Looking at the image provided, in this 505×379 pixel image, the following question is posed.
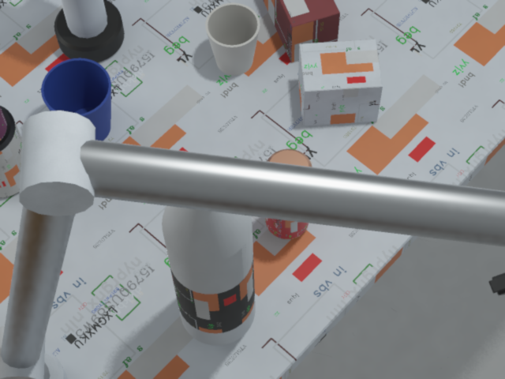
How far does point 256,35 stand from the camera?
1344mm

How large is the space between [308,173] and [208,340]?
499 mm

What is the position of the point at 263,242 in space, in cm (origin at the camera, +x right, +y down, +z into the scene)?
(1.3, 6.3, 129.2)

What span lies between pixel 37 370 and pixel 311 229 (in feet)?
1.240

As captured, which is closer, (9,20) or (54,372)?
(54,372)

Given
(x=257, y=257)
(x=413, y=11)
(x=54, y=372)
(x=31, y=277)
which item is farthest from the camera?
(x=413, y=11)

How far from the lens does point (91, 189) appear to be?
752 mm

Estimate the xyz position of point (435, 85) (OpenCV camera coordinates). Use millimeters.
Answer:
(237, -135, 1393)

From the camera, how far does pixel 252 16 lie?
1.362 metres

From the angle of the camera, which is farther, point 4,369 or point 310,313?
point 310,313

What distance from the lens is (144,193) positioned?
2.485 ft

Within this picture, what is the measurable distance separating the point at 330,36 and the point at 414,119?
154 millimetres

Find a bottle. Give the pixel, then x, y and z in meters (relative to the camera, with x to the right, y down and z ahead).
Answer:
(211,272), at (-0.040, 0.080, 1.046)

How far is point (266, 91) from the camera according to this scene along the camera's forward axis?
1393mm

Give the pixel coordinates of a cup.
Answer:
(233,31)

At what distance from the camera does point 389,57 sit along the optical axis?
1.415 m

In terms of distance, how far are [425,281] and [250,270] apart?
1135mm

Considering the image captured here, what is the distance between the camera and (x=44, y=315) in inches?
38.68

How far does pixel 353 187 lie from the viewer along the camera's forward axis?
762mm
